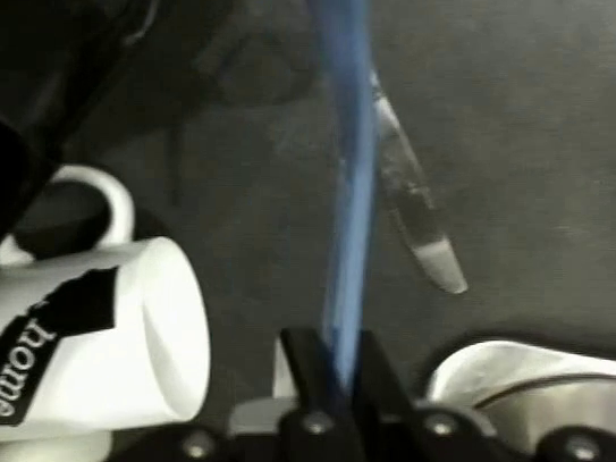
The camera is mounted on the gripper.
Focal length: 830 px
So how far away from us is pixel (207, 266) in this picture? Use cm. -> 42.2 cm
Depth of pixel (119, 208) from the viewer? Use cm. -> 38.6 cm
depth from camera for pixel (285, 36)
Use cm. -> 37.0 cm
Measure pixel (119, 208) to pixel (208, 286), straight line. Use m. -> 0.068 m
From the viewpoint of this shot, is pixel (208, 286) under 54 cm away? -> yes
